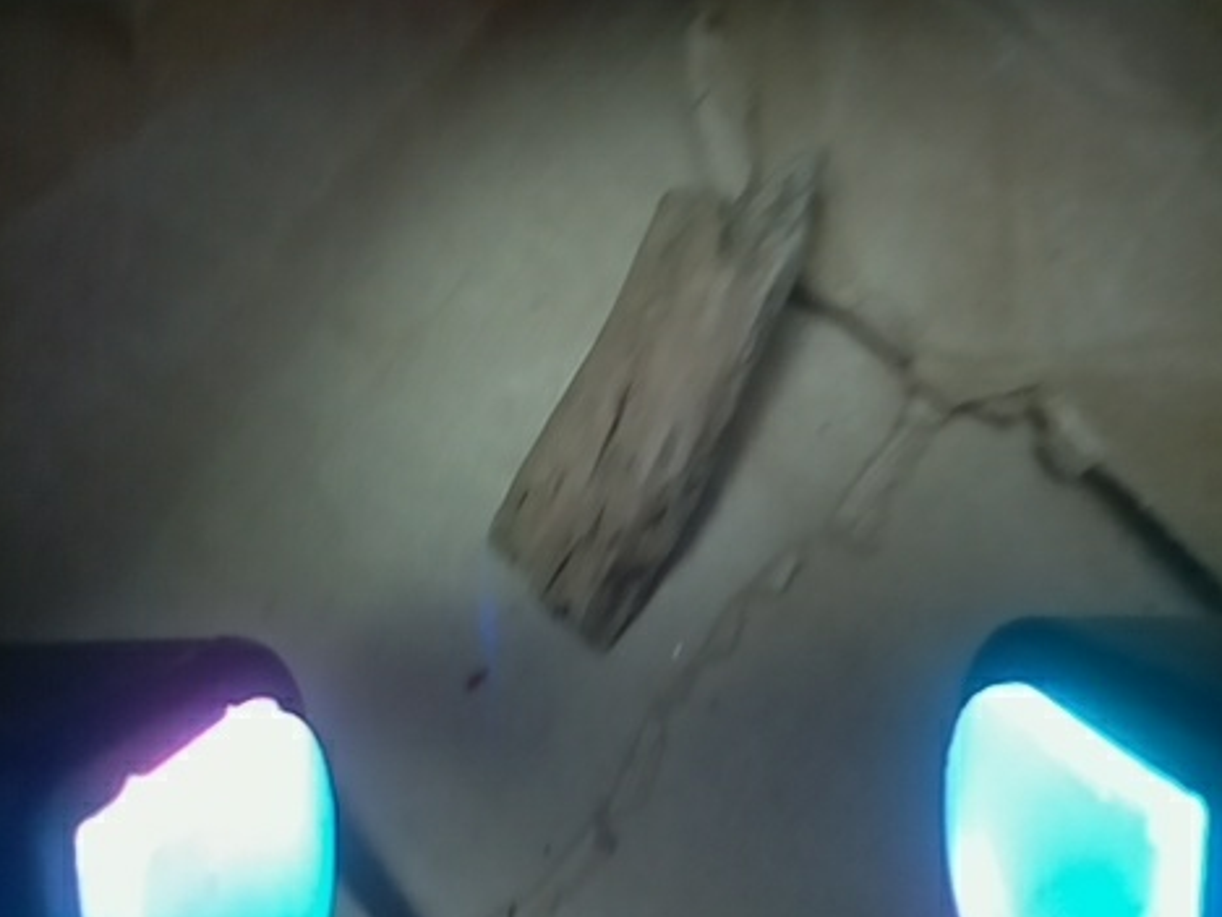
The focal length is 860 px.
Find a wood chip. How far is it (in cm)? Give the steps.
Pixel: (659, 395)
Opposite edges: (546, 611), (770, 185)
Size in pixels = √((770 - 546)² + (611 - 185)²) = 481 px
Actual size ≈ 6.2 cm
Depth = focal length · actual size / size in pixels = 860 · 6.2 / 481 = 11.1 cm
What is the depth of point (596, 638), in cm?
11.6
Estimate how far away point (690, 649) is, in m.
0.119
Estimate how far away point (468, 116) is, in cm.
12.9
